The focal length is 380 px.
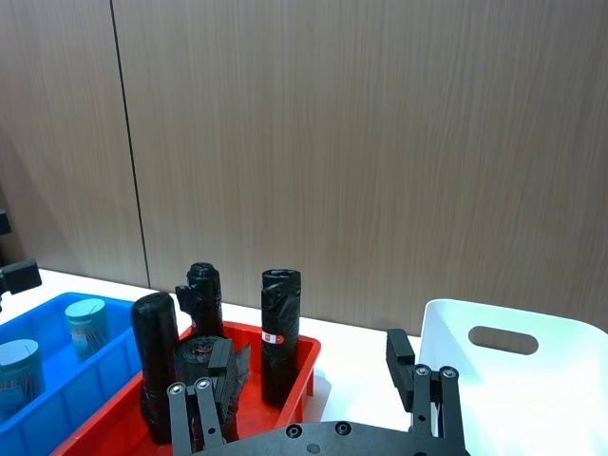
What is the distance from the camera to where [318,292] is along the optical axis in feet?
2.078

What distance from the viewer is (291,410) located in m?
0.359

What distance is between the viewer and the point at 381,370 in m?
0.523

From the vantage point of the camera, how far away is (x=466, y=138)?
0.494 meters

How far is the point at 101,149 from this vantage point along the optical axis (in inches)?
26.74

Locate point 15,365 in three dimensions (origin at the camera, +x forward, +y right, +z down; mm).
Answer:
(402, -311, 148)

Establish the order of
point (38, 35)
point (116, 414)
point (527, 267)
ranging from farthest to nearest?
1. point (38, 35)
2. point (527, 267)
3. point (116, 414)

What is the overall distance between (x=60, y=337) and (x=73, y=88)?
0.425 metres

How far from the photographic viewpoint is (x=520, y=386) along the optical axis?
18.47 inches

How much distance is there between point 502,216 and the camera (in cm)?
50.9

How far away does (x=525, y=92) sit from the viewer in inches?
18.05

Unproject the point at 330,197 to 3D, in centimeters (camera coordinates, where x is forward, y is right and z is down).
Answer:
(57.7, 4.3, -4.8)

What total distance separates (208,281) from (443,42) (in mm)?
418

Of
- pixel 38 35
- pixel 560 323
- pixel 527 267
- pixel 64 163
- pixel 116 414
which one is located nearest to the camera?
pixel 116 414

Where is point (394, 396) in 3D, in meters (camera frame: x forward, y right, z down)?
(0.476, 0.118, 0.215)

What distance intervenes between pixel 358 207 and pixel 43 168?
624 millimetres

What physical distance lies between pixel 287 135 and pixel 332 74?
0.359 ft

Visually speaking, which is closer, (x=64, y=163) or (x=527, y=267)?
(x=527, y=267)

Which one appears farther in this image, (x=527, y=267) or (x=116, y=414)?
(x=527, y=267)

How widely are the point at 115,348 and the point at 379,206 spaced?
1.317 feet

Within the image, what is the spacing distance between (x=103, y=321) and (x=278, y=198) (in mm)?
310

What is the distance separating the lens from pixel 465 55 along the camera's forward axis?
46.7 cm

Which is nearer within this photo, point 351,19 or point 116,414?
point 116,414
